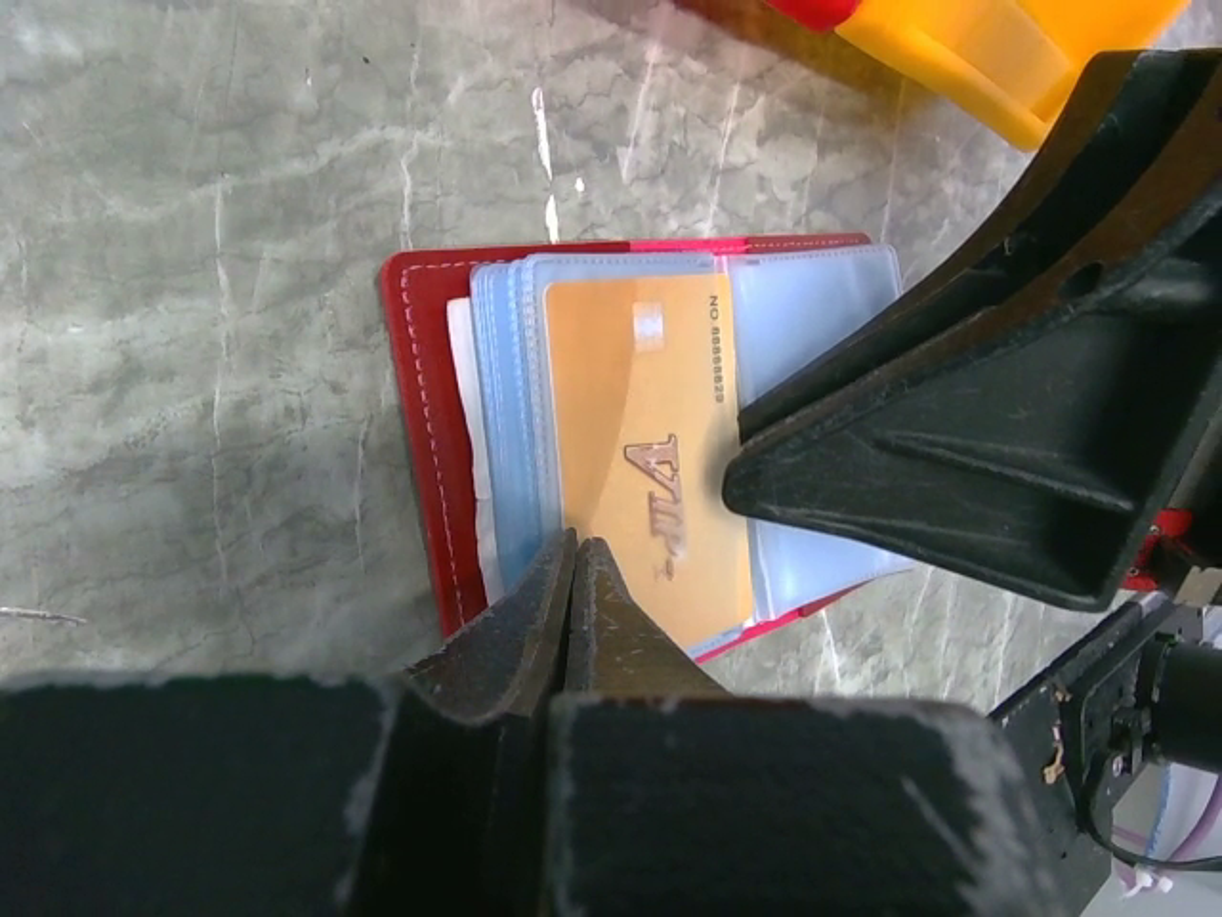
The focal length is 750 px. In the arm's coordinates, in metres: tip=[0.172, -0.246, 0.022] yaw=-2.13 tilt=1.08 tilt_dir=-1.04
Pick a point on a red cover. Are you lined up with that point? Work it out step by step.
Red cover: at (422, 281)
Spot straight below the gripper: (538, 546)
Error right in the picture ≈ -0.030 m
Error up in the picture ≈ 0.051 m
Picture right, in the arm's axes = (cos(yaw), sin(yaw)) = (cos(-2.13), sin(-2.13)) = (-0.531, -0.848)
Picture up, in the arm's axes = (-sin(yaw), cos(yaw)) = (0.848, -0.531)
Move = error right · picture right + error up · picture up = -0.030 · (-0.531, -0.848) + 0.051 · (0.848, -0.531) = (0.059, -0.002) m
Goal = tip + move = (0.172, -0.246) + (0.059, -0.002) = (0.231, -0.248) m
Length of the move = √(0.059² + (-0.002)²) = 0.059 m
Lined up (within 0.02 m)? 0.059 ≥ 0.02, so no
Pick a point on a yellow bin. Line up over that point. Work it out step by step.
Yellow bin: at (1007, 58)
Spot straight below the gripper: (538, 546)
Error right in the picture ≈ 0.125 m
Error up in the picture ≈ 0.135 m
Picture right, in the arm's axes = (cos(yaw), sin(yaw)) = (cos(-2.13), sin(-2.13)) = (-0.531, -0.848)
Picture up, in the arm's axes = (-sin(yaw), cos(yaw)) = (0.848, -0.531)
Move = error right · picture right + error up · picture up = 0.125 · (-0.531, -0.848) + 0.135 · (0.848, -0.531) = (0.048, -0.178) m
Goal = tip + move = (0.172, -0.246) + (0.048, -0.178) = (0.220, -0.424) m
Length of the move = √(0.048² + (-0.178)²) = 0.184 m
Lined up before the move (within 0.02 m)? 0.184 ≥ 0.02, so no
